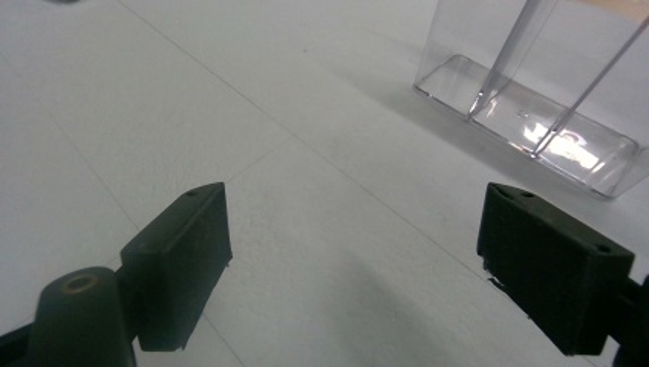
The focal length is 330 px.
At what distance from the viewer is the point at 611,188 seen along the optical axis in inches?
7.02

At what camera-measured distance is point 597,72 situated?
0.239m

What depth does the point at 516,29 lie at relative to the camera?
173 millimetres

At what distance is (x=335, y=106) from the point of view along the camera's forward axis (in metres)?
0.210

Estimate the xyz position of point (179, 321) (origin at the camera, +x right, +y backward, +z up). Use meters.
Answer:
(-0.029, -0.068, -0.028)

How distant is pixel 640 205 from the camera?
173 mm

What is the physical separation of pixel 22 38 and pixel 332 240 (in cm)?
27.4

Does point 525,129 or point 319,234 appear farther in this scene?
point 525,129

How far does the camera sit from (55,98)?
0.207m

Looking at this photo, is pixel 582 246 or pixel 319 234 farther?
pixel 319 234

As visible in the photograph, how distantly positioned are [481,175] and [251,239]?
0.126m

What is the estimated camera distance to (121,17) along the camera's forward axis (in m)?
0.263

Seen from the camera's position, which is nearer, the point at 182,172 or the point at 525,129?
the point at 182,172

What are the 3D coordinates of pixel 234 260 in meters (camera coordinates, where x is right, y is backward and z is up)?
(-0.040, -0.150, -0.035)

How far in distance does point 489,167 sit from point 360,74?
104 mm

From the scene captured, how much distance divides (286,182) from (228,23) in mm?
163

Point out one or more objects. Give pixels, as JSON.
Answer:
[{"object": "clear plastic organizer", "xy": [536, 84]}]

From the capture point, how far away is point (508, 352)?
131mm
